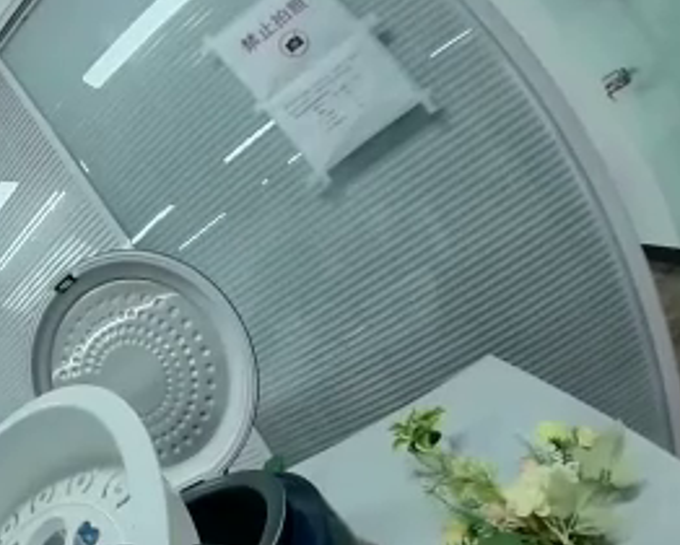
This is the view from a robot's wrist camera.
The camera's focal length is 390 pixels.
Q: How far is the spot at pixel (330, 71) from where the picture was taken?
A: 38.7 inches
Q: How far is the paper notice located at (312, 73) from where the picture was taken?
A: 38.7 inches
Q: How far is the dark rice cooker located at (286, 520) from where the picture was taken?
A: 8.5 inches
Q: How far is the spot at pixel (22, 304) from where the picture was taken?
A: 41.6 inches
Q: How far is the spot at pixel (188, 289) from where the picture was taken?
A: 14.0 inches
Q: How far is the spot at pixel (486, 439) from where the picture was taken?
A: 22.3 inches
